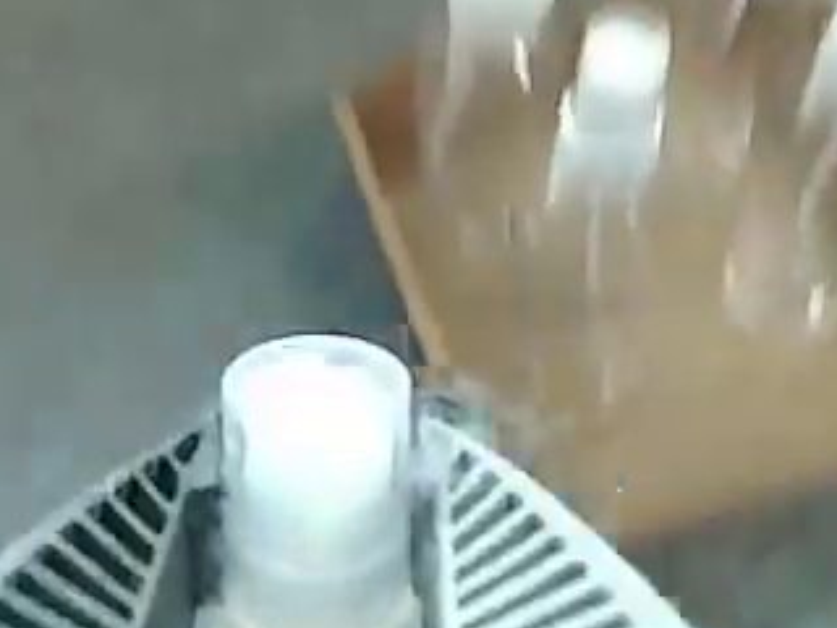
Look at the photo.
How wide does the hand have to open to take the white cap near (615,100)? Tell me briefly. My estimate is 22 mm.
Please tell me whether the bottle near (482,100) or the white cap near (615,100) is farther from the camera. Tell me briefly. That would be the bottle.
